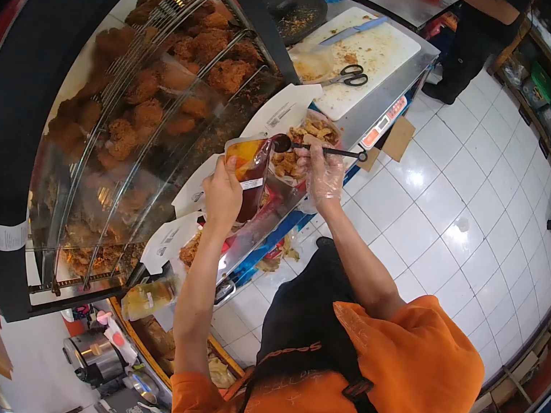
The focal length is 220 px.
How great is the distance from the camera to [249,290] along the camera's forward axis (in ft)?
5.230

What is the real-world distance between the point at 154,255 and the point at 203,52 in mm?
541

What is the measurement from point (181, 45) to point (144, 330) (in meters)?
1.890

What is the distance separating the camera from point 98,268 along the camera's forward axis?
0.550 meters

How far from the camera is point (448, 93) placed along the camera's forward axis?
1.067 m

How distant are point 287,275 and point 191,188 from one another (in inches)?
46.93

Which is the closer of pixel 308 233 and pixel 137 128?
pixel 137 128

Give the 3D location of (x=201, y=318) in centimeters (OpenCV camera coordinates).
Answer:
(-13.3, 20.1, 34.5)

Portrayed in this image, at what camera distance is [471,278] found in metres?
1.042

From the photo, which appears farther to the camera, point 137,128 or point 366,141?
point 366,141

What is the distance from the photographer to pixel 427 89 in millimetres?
1226

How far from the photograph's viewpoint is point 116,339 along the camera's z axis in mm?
863

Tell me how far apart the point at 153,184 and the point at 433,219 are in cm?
151.4

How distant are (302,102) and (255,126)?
138 mm

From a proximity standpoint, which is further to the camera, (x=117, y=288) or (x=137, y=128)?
(x=117, y=288)

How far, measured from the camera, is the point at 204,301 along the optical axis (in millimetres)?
362

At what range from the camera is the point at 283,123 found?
527 millimetres

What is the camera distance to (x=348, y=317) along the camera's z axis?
0.986ft

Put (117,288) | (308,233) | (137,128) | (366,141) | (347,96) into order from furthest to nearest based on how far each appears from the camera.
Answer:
(308,233), (366,141), (117,288), (347,96), (137,128)

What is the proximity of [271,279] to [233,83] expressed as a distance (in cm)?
142.8

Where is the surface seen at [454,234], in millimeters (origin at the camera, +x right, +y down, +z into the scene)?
(1208, 185, 1121)

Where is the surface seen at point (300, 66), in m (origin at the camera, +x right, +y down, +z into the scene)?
(0.078, -0.438, 0.591)

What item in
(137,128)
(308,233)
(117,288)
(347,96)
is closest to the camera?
(137,128)
